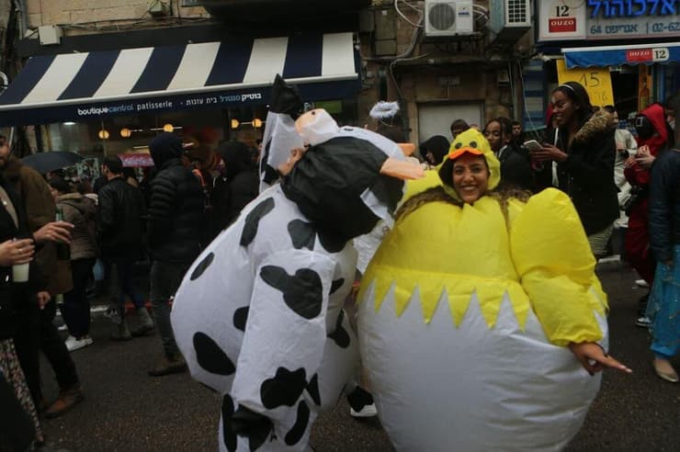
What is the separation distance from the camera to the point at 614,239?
6816 millimetres

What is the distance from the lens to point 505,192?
7.41 ft

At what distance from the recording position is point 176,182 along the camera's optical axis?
4051mm

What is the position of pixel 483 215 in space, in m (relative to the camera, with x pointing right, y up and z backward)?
(0.52, 0.04, -2.05)

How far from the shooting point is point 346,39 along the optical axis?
28.3 feet

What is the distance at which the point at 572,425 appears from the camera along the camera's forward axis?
78.5 inches

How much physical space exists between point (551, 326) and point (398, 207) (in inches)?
28.0

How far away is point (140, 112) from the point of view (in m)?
7.81

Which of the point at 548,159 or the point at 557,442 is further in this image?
the point at 548,159

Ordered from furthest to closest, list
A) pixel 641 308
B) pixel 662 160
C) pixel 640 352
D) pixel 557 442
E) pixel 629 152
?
pixel 629 152 > pixel 641 308 > pixel 640 352 > pixel 662 160 > pixel 557 442

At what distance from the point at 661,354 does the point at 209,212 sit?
4119 mm

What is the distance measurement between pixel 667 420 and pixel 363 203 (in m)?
2.45

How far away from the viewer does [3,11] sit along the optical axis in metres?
9.57

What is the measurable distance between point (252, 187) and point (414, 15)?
576 centimetres

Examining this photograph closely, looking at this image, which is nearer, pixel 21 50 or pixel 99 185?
pixel 99 185

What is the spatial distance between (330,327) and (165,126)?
799cm

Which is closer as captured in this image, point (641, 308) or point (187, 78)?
point (641, 308)

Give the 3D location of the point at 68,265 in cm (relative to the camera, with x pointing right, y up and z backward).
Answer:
(-203, -29, -427)

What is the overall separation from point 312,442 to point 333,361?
122cm

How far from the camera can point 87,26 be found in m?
9.48

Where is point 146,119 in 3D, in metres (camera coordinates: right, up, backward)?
(-3.16, 1.73, -9.33)

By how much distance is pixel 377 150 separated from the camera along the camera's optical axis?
1867 mm

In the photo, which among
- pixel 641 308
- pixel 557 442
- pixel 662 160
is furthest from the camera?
pixel 641 308
